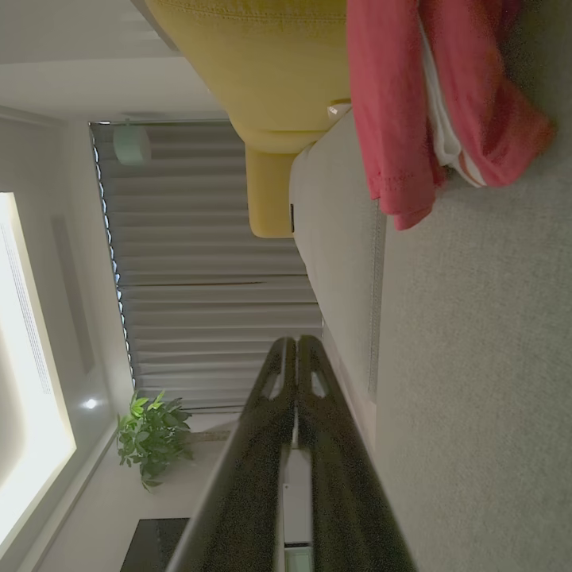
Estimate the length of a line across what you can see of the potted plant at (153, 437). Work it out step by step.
True span ≈ 76.2 cm
Opposite edges: (151, 399), (156, 484)
Span in pixels = √((156 − 151)² + (484 − 399)²) = 85 px
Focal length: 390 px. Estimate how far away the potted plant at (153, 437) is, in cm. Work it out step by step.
Depth = focal length × true span ÷ span in pixels = 390 × 76.2 ÷ 85 = 349.6 cm
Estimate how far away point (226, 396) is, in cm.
442.6
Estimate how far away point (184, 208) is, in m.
3.713
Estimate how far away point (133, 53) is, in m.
1.583
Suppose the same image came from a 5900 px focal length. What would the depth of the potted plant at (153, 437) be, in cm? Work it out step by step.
Depth = focal length × true span ÷ span in pixels = 5900 × 76.2 ÷ 85 = 5289.2 cm
